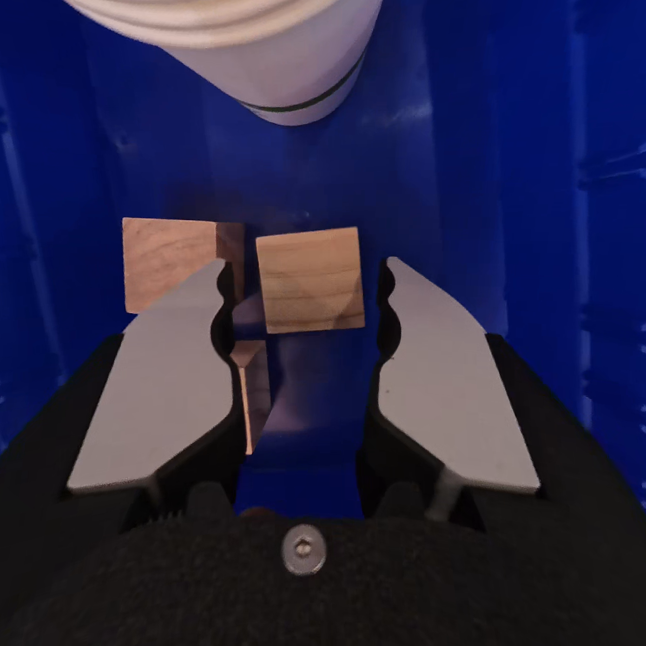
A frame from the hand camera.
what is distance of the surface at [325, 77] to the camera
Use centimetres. Roughly 10.9 centimetres.
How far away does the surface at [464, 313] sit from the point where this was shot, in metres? Roughly 0.100 metres.
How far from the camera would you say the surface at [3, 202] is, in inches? Roughly 4.9 inches.
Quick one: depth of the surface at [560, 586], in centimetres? Roughly 5.0 centimetres.
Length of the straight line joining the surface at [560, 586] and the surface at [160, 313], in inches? Roughly 3.6 inches.
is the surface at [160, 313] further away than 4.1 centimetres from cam Yes.
